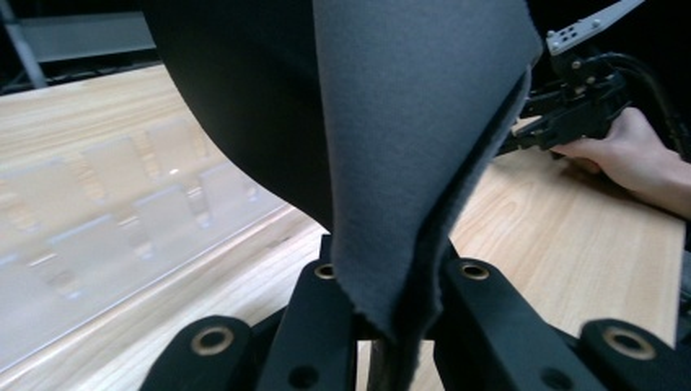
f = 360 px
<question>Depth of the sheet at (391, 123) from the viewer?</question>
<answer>The camera is 0.063 m from the sheet at (391, 123).</answer>
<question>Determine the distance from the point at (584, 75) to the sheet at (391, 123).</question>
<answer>Looks like 0.372 m.</answer>
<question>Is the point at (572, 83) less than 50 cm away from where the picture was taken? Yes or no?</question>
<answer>yes</answer>
